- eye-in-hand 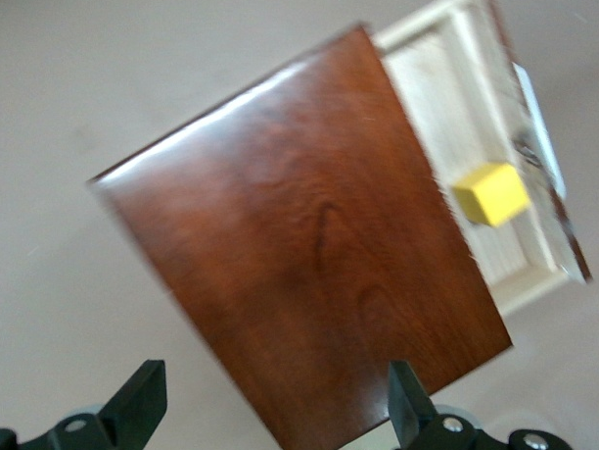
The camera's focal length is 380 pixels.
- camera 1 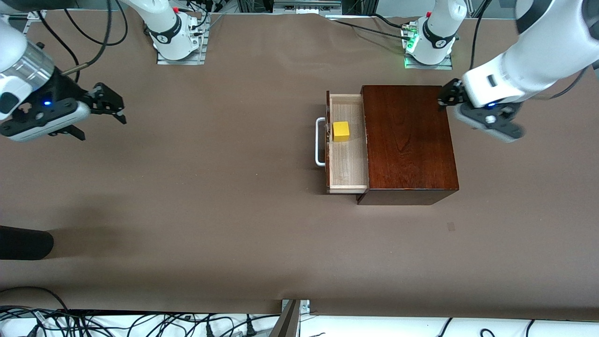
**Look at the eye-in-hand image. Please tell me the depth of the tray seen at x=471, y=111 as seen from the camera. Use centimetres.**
41 centimeters

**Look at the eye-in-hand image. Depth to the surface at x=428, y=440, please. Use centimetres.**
10 centimeters

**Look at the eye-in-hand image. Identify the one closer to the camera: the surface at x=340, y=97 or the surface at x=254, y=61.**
the surface at x=340, y=97

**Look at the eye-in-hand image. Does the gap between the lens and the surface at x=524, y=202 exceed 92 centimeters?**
nope

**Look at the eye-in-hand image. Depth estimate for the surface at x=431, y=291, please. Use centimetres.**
36 centimeters

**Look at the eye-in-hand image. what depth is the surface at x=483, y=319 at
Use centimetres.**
37 centimeters

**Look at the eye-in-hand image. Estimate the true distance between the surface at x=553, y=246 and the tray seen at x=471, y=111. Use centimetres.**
17 centimeters

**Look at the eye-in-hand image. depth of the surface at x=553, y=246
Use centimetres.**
42 centimeters

